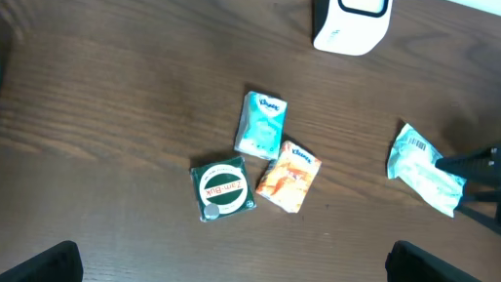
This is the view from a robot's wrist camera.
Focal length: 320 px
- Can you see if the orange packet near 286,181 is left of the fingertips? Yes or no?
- No
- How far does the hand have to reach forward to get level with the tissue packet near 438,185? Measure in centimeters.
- Around 29.0 cm to go.
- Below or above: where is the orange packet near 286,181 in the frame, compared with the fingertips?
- The orange packet near 286,181 appears above the fingertips in the frame.
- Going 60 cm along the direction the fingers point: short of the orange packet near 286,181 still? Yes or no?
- No
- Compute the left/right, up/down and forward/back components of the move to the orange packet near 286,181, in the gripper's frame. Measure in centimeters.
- Go 6.4 cm to the right, 12.8 cm down and 24.7 cm forward.
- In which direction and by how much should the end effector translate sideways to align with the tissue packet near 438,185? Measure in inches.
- Should be 11.0 in to the right.
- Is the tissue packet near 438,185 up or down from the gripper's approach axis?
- You'd move down.
